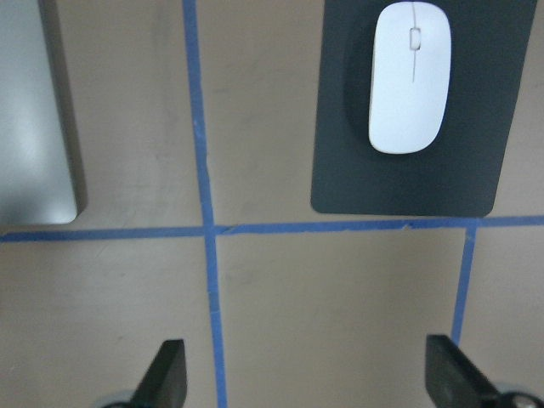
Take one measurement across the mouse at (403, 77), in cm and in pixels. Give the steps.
Physical size ≈ 5.9 cm
Edge pixels: (372, 76), (449, 80)
Size in the image = √((449 − 372)² + (80 − 76)²) = 77 px
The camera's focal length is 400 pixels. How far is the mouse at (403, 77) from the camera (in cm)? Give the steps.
Distance = focal length × physical size ÷ size in the image = 400 × 5.9 ÷ 77 = 30.6 cm
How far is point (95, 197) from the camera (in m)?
0.33
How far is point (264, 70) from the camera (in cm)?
30.8
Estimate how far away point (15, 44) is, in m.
0.29
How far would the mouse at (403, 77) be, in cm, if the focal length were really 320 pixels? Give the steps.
Distance = focal length × physical size ÷ size in the image = 320 × 5.9 ÷ 77 = 24.5 cm
